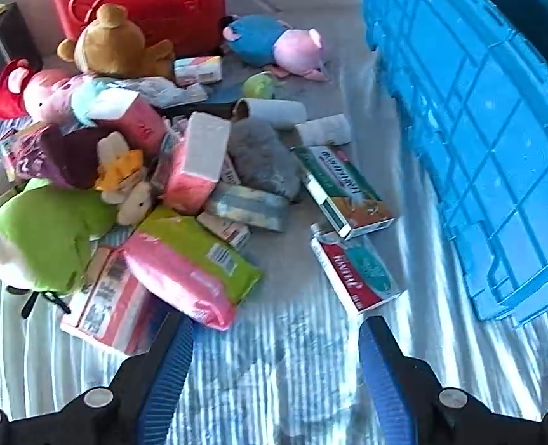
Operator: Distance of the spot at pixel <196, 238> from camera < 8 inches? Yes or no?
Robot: No
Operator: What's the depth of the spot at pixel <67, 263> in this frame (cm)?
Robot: 37.8 centimeters.
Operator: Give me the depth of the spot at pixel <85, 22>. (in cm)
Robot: Somewhere near 52.3 centimeters.
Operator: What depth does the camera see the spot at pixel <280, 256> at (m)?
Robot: The depth is 0.476 meters.
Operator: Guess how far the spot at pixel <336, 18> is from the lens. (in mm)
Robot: Depth: 743 millimeters.
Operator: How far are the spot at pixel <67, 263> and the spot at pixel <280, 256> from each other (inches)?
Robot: approx 9.9 inches
